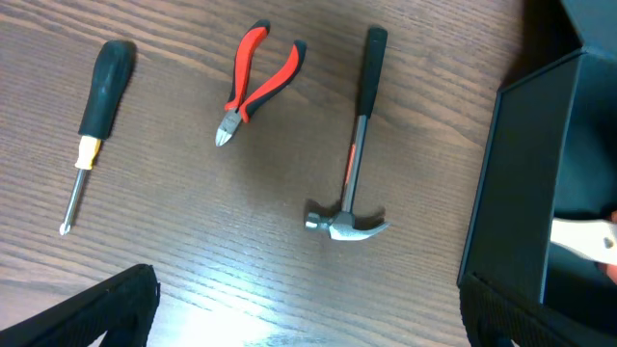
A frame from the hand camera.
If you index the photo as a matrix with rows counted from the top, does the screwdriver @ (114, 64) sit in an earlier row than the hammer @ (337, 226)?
Yes

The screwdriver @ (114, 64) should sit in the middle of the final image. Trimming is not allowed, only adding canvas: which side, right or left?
Left

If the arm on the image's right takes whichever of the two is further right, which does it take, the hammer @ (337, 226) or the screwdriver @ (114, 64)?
The hammer

